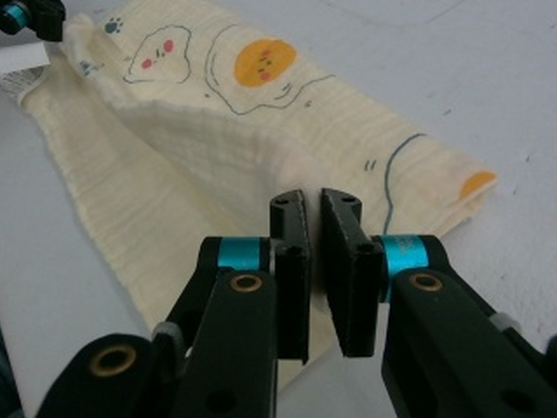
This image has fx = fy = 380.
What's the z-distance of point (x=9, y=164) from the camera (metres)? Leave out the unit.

0.228

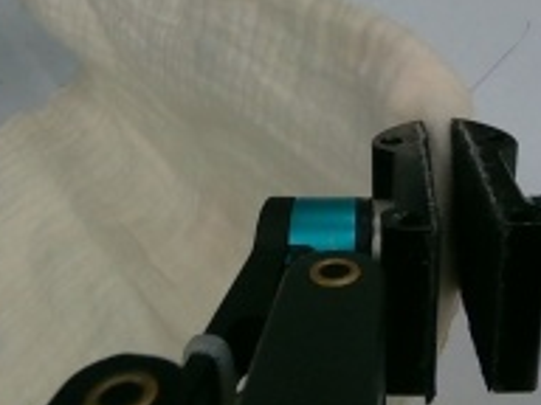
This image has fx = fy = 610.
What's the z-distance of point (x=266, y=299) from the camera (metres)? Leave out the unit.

0.077

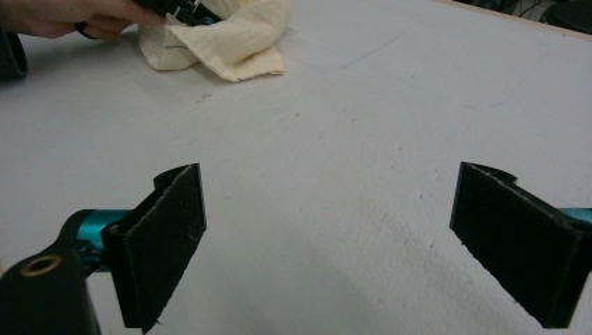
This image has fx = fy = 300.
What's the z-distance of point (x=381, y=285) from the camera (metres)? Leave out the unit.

0.146

